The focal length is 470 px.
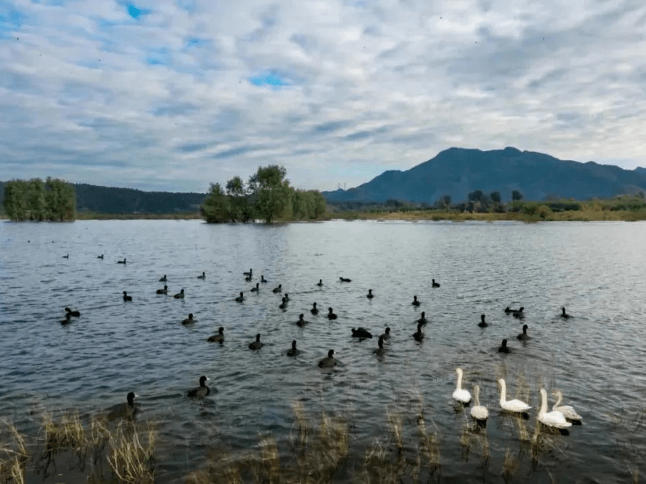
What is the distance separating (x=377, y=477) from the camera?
11.9 m

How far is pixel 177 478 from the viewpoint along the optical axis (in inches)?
470

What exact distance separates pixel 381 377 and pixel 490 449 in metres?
6.49

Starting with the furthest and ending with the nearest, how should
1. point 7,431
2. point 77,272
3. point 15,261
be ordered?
point 15,261 → point 77,272 → point 7,431

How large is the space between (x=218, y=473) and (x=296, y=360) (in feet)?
32.7

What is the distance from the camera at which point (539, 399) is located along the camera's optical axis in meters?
16.8

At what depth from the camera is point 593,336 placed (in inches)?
1026

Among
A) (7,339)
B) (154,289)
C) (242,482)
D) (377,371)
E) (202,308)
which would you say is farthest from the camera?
(154,289)

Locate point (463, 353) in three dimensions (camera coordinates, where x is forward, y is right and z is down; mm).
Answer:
(22818, 6825, 5456)

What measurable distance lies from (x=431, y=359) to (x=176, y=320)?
17021 millimetres

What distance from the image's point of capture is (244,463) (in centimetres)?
1269

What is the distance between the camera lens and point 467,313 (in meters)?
32.7

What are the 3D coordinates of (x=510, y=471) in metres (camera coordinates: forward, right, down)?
(12.15, 4.86, 5.96)

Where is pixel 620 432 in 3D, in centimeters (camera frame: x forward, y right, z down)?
(1436, 913, 587)

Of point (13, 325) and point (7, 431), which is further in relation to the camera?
point (13, 325)

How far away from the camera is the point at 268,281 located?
4820cm

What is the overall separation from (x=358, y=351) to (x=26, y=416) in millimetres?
13820

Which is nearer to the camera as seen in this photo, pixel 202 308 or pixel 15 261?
pixel 202 308

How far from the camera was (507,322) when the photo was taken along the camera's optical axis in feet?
97.5

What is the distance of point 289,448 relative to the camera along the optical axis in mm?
13536

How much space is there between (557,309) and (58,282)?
44508 mm

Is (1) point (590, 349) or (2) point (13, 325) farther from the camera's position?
(2) point (13, 325)

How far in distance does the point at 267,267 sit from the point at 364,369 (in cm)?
4062
